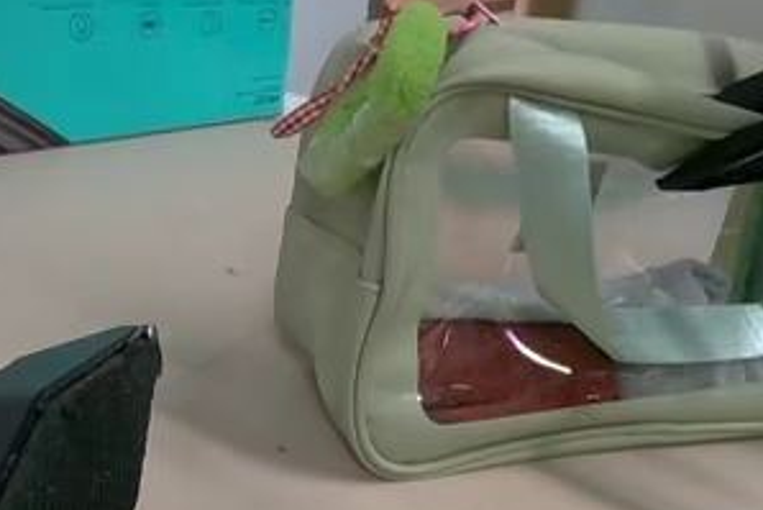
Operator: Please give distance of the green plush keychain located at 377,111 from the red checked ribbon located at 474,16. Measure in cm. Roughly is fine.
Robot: Close to 6 cm.
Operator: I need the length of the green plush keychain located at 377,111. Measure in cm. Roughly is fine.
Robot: Approximately 7 cm.
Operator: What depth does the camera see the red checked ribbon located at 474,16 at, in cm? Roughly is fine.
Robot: Roughly 36 cm.
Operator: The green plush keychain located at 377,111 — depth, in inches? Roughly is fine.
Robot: It's 13 in away.
